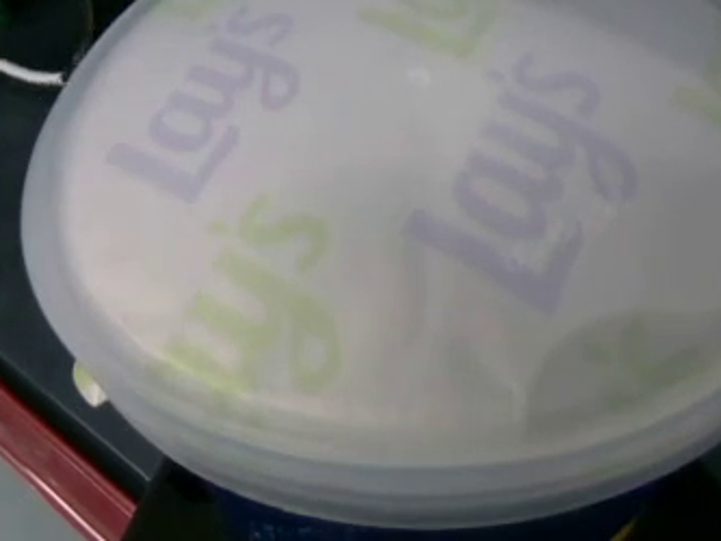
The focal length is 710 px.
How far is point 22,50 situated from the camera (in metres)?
0.501

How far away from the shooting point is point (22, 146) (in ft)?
1.437

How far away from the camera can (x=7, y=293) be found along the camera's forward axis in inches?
14.18

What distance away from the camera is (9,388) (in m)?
0.332
